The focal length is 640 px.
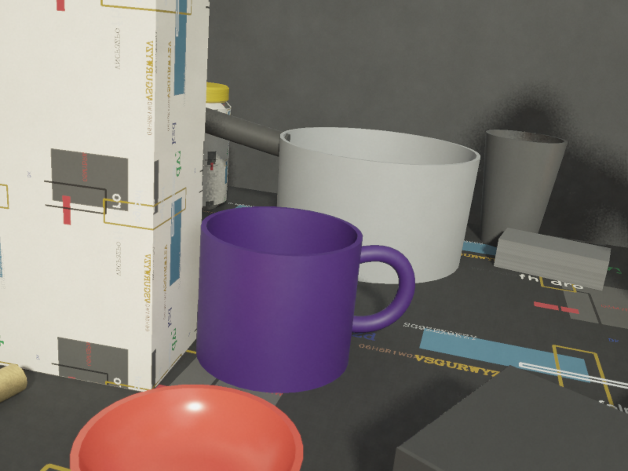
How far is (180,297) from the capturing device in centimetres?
34.4

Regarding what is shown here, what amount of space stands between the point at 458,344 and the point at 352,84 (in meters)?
0.48

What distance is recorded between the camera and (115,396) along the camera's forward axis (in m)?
0.32

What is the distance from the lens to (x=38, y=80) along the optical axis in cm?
28.6

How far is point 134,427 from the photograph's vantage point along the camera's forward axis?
275 millimetres

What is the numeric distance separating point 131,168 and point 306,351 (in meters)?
0.13

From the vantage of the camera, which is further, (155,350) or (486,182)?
(486,182)

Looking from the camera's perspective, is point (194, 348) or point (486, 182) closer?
point (194, 348)

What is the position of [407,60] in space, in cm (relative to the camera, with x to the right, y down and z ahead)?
(11.5, -21.5, 78.5)

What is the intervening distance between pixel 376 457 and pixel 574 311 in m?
0.25

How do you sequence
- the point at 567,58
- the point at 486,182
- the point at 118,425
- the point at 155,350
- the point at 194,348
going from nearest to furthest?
the point at 118,425, the point at 155,350, the point at 194,348, the point at 486,182, the point at 567,58

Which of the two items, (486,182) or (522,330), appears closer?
(522,330)

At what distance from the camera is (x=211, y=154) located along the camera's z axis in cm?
62.6

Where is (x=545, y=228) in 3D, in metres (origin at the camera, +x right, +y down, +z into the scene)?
(0.288, -0.008, 0.796)

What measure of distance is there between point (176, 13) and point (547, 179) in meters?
0.41

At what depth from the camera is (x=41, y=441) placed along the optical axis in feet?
0.92

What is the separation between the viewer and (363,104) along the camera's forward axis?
814 millimetres

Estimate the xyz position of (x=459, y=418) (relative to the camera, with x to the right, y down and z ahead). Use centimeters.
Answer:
(5.1, 6.5, 22.5)

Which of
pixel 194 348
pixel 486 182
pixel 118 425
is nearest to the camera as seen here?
pixel 118 425

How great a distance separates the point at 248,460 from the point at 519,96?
61.9 cm

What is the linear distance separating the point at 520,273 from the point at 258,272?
31.1 cm

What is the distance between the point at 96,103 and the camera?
0.931ft

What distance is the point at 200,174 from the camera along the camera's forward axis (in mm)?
349
